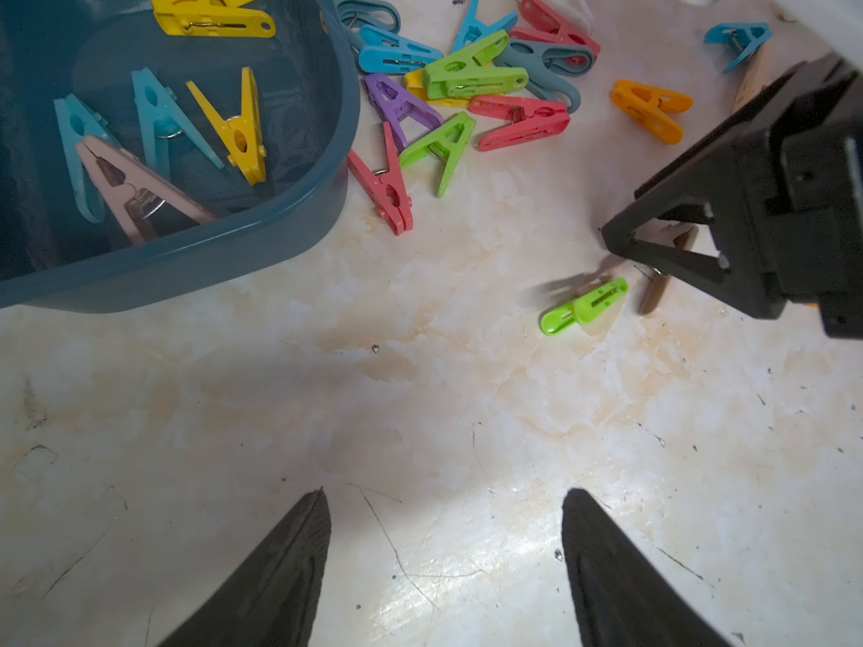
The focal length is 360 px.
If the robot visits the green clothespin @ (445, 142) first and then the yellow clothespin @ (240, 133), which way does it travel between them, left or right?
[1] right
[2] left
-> 2
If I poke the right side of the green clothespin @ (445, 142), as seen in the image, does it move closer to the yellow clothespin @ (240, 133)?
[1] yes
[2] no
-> 1
